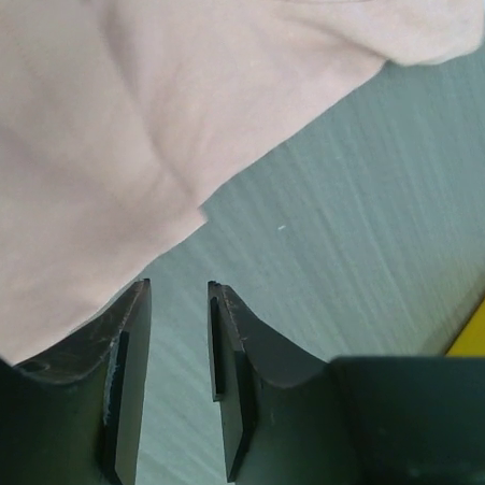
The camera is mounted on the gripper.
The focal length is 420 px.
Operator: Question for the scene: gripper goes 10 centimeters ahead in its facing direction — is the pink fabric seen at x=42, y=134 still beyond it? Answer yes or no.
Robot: no
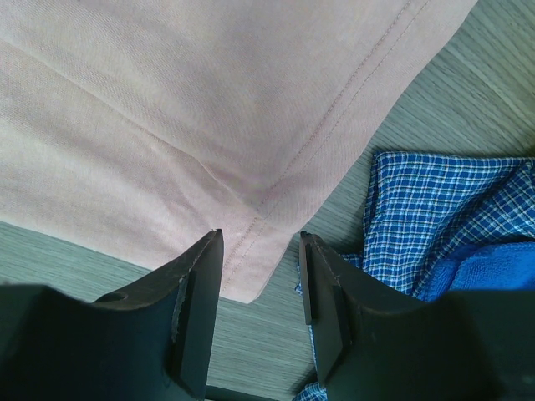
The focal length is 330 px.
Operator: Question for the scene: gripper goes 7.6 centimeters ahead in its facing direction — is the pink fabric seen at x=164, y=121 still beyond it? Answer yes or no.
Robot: no
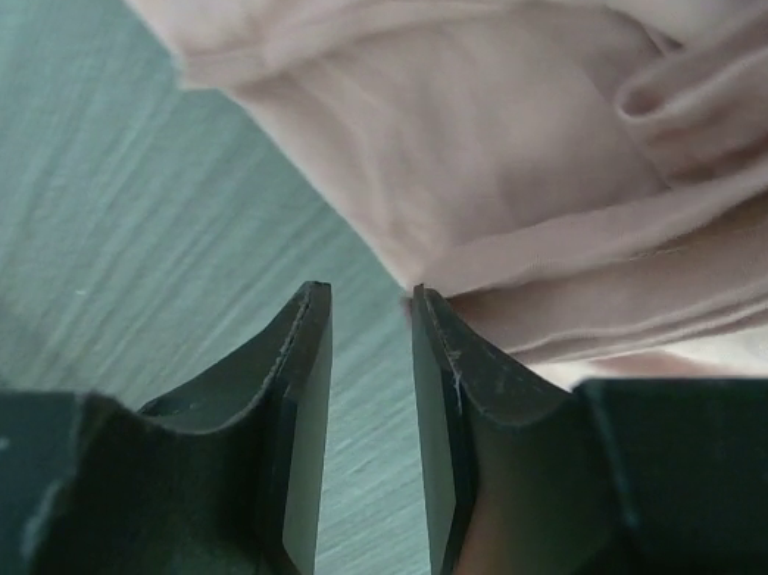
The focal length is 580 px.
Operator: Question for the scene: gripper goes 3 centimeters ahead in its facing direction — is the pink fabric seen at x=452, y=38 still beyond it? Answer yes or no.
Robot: yes
